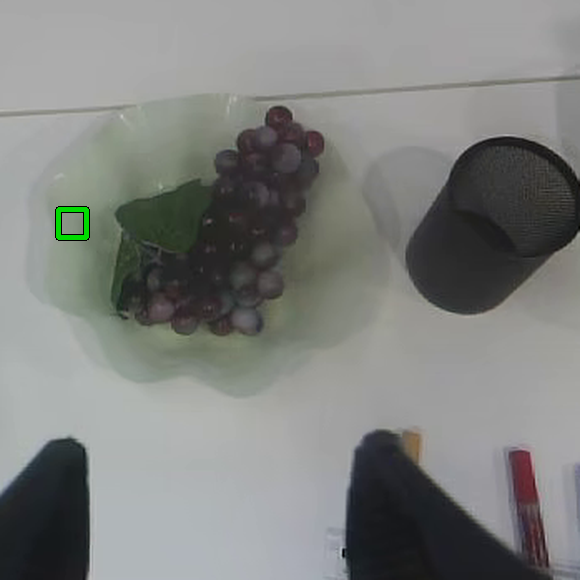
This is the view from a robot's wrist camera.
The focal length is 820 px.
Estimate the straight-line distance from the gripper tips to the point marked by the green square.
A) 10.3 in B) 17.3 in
B
